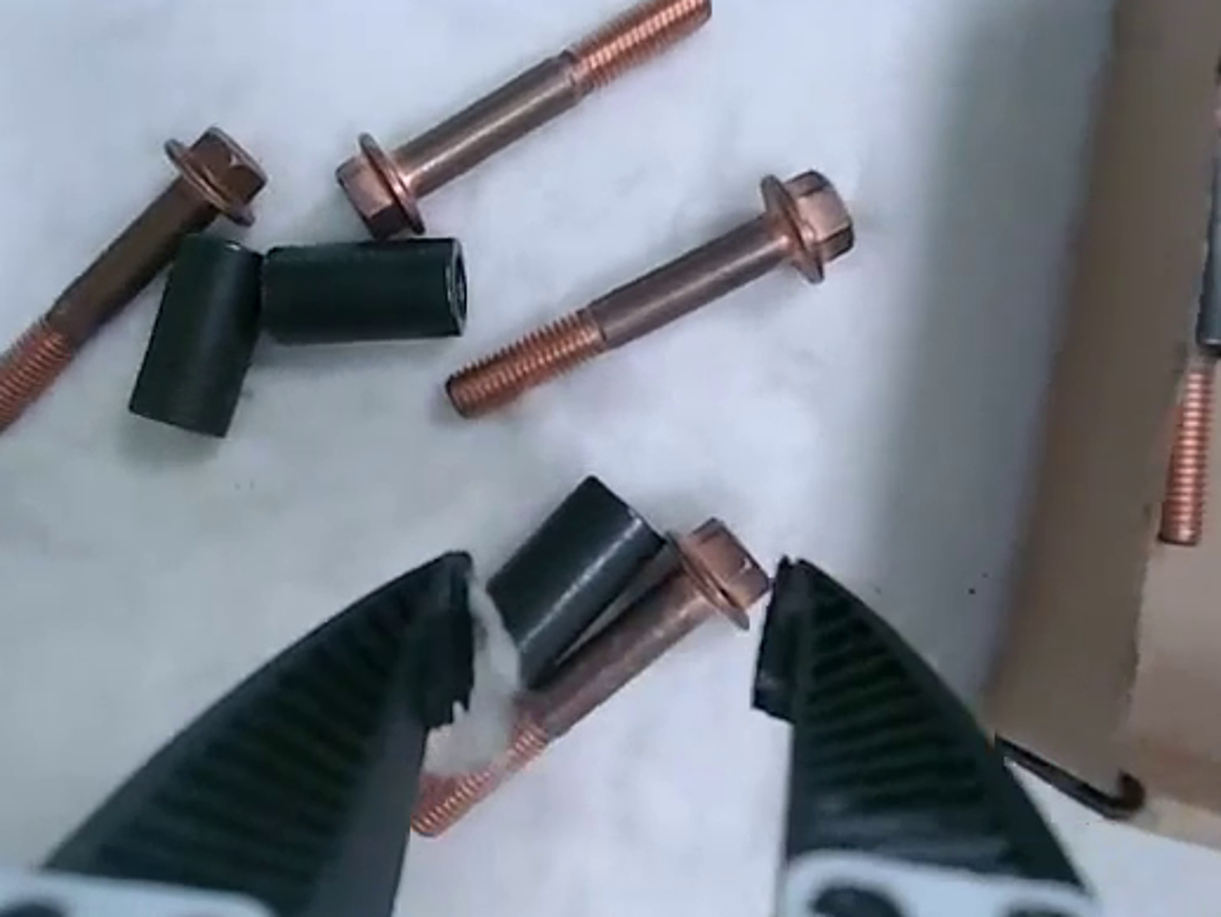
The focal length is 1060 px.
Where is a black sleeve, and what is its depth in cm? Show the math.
Location: (578, 559)
Endpoints: (512, 637), (628, 506)
Size in the image = √((628 - 512)² + (637 - 506)²) = 175 px
True size ≈ 2.8 cm
Distance from the camera = focal length × true size / size in the image = 1060 × 2.8 / 175 = 17.0 cm
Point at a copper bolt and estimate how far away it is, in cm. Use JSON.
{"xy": [597, 661], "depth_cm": 17.4}
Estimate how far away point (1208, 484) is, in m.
0.170
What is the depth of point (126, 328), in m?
0.200
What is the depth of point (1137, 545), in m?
0.134
